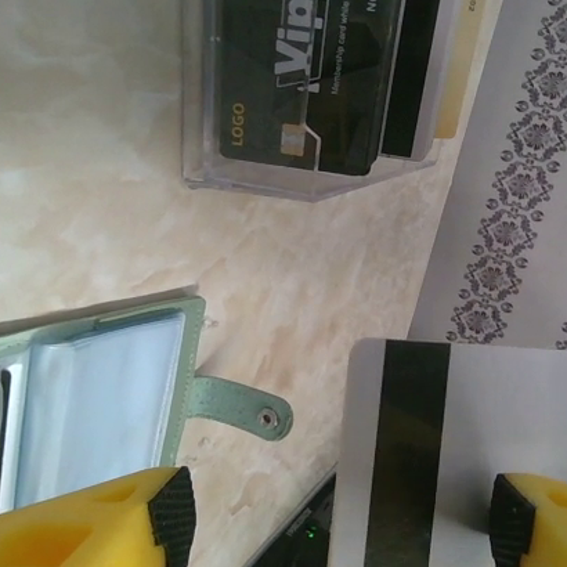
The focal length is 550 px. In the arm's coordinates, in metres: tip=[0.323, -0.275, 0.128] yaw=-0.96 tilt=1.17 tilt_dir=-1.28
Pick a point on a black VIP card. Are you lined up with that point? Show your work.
Black VIP card: at (309, 26)
Where the gripper would land if lowered vertically: (342, 496)
Offset right in the picture ≈ 0.128 m (measured in the arm's xy plane; from this camera angle, the point appears left of the landing spot)
Offset up in the picture ≈ 0.033 m
Picture right, in the arm's axes = (cos(yaw), sin(yaw)) = (cos(-0.96), sin(-0.96)) = (0.574, -0.819)
Picture up, in the arm's axes = (-sin(yaw), cos(yaw)) = (0.819, 0.574)
Move = offset right · picture right + offset up · picture up = 0.128 · (0.574, -0.819) + 0.033 · (0.819, 0.574) = (0.100, -0.086) m
Goal = tip + move = (0.323, -0.275) + (0.100, -0.086) = (0.423, -0.361) m
Length of the move = √(0.100² + (-0.086)²) = 0.132 m
Lined up (within 0.02 m)? 0.132 ≥ 0.02, so no
